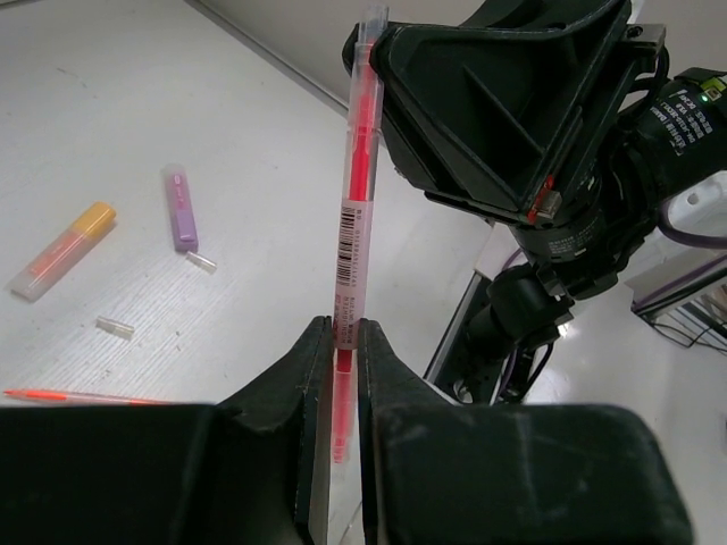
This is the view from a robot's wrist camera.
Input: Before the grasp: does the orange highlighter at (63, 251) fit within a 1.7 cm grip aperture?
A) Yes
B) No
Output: B
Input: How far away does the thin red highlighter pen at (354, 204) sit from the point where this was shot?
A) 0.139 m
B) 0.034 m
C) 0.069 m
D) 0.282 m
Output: A
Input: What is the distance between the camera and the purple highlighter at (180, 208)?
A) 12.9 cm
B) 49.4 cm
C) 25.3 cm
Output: B
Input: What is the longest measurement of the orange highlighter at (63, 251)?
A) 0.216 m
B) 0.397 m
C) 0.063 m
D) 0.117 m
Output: D
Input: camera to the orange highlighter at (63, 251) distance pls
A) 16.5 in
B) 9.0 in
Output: A
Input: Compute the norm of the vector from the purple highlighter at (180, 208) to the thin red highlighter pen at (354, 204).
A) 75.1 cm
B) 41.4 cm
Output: B
